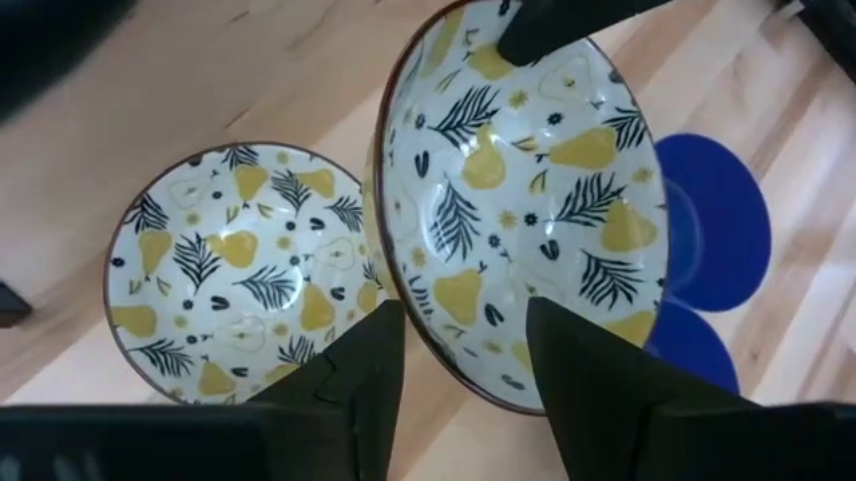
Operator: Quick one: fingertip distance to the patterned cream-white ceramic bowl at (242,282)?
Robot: around 6.5 inches
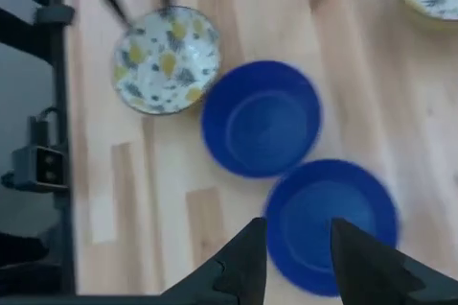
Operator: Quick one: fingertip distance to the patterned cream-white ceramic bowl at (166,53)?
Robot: around 12.6 inches
